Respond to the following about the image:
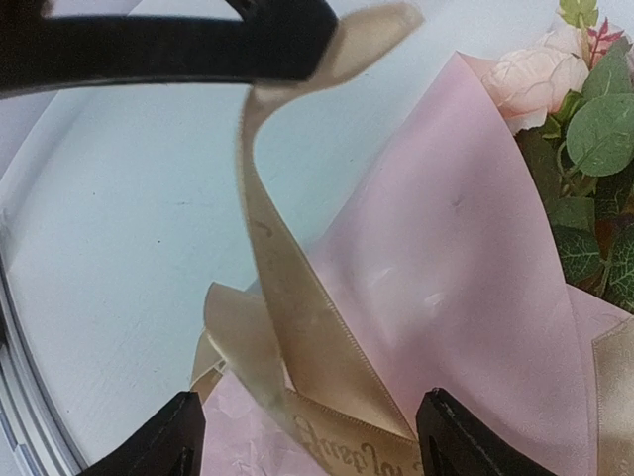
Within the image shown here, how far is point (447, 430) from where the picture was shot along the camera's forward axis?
7.7cm

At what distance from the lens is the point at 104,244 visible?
23.7 cm

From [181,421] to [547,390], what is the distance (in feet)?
0.40

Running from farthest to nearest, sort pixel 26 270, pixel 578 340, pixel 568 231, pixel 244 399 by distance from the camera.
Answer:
pixel 26 270, pixel 244 399, pixel 568 231, pixel 578 340

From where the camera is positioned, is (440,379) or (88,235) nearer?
(440,379)

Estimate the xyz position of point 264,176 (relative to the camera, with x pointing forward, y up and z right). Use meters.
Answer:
(0.209, 0.039, -0.028)

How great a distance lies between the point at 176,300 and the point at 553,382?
8.00 inches

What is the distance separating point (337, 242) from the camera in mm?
146

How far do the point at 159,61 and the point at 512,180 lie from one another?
0.12 m

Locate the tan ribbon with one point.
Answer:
[298,316]

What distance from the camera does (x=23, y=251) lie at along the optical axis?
27.9 centimetres

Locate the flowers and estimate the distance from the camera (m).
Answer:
(584,119), 0.107 m

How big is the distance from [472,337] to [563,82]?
4.67 inches

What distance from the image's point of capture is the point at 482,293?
4.36 inches

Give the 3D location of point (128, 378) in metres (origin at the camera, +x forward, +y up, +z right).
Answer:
(0.197, -0.095, -0.124)

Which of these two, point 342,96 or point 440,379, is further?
point 342,96

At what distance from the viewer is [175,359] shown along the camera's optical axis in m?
0.19

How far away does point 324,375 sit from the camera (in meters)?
0.12

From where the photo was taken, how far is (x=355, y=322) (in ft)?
0.43
